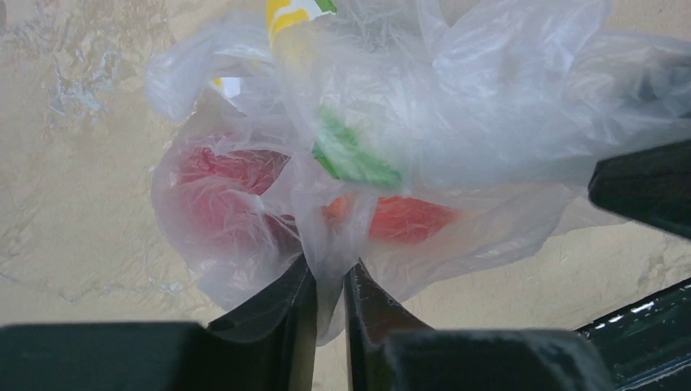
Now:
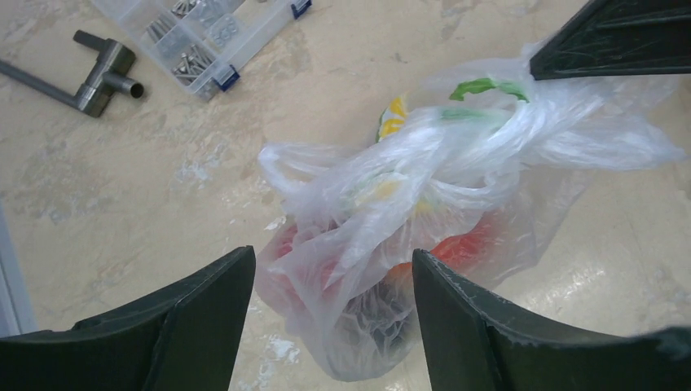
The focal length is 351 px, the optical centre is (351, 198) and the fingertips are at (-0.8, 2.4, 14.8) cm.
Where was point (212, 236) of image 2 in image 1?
[128, 189]
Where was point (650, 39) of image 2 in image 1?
out of view
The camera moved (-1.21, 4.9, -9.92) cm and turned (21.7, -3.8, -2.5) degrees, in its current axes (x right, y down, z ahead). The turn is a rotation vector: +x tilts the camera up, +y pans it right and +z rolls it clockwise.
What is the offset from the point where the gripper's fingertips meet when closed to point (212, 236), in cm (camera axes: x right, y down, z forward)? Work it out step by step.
Match in image 1: (128, 189)
Lens distortion: small
Corrected for the turn = (128, 189) rotated by (-21.7, 3.8, 2.5) degrees = (145, 315)
Shift in y = 315 - 236 = 79 px
Pixels from centre = 315 - 198 = 117 px
Depth = (focal length * move down - pixels from centre * move ahead) / shift = (351 * 4.9 - 117 * (-9.92)) / 79 = (1719.9 - (-1160.64)) / 79 = 2880.54 / 79 = 36.5 cm
Right of the camera = (x - centre x) * depth / focal length = (212 - 351) * 36.5 / 351 = -14.5 cm
Down from the camera = (y - centre y) * depth / focal length = (236 - 198) * 36.5 / 351 = 4.0 cm
From the fingertips = (right, down, depth) - fingertips = (-14.5, 4.0, 36.5) - (-0.8, 2.4, 14.8) = (-13.7, 1.6, 21.7) cm
If I closed now, would that point be between the fingertips? no
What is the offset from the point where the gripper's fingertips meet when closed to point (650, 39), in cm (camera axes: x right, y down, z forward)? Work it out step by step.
Match in image 1: out of view, so can't triangulate
Depth by eye ~ 16.6 cm
Right of the camera ~ 14.4 cm
Down from the camera ~ -7.6 cm
From the fingertips = (right, down, depth) - fingertips = (14.4, -7.6, 16.6) - (-0.8, 2.4, 14.8) = (15.2, -10.0, 1.8) cm
If I closed now, would that point be between the fingertips? no
